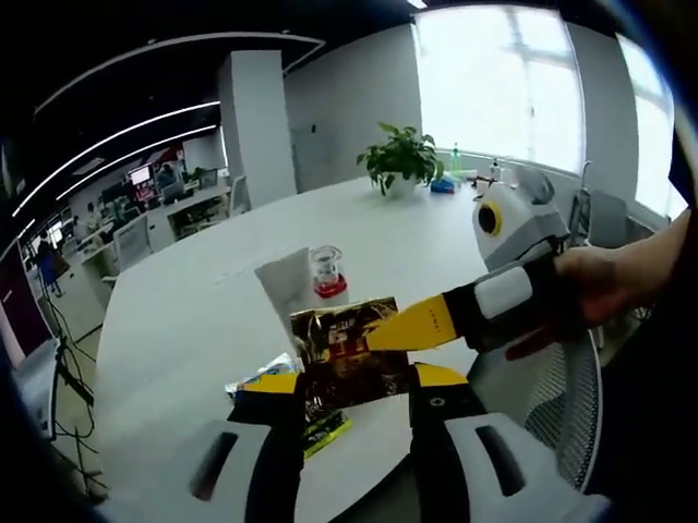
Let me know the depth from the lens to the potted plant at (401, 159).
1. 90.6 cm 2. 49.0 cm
1

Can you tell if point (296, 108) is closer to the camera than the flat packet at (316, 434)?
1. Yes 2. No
2

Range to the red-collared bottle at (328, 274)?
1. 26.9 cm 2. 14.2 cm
1

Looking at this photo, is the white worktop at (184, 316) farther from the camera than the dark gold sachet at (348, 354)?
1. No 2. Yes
2

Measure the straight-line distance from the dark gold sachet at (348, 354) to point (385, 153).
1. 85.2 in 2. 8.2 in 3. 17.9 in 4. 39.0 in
4

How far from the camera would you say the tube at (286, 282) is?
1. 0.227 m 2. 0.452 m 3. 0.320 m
1

